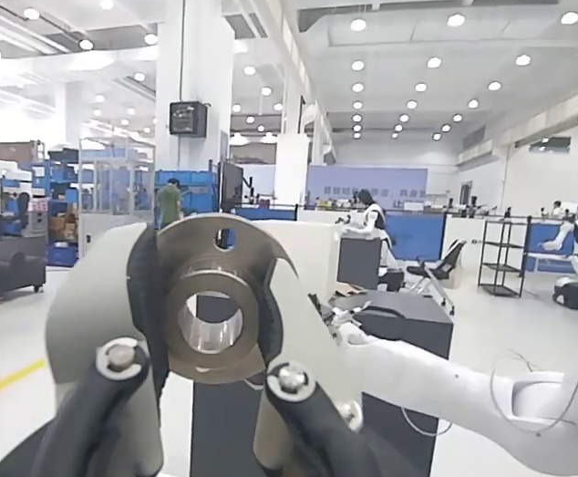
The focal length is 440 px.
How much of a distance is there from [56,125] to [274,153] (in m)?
3.259

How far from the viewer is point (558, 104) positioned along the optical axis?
6959mm

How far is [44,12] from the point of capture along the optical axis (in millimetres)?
5259

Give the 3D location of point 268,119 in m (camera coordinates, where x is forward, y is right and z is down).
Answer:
(6.440, -0.300, -1.707)

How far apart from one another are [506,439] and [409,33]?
6696 millimetres

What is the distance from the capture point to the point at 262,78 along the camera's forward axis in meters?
6.323

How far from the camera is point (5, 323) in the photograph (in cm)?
346.9

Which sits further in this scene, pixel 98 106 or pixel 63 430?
pixel 98 106

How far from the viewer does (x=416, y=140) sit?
277.60 inches

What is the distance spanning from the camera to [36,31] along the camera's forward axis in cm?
571.2

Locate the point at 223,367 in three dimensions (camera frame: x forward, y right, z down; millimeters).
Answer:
(135, -20, 41)

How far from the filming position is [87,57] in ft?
19.962

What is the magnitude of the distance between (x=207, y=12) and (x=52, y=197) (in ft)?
10.832

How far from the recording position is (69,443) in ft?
0.216

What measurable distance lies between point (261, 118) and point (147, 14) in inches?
79.71

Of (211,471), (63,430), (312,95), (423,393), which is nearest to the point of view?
(63,430)

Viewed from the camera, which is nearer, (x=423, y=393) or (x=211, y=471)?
(x=423, y=393)

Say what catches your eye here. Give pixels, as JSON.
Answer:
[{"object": "round metal flange bushing", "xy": [209, 295]}]
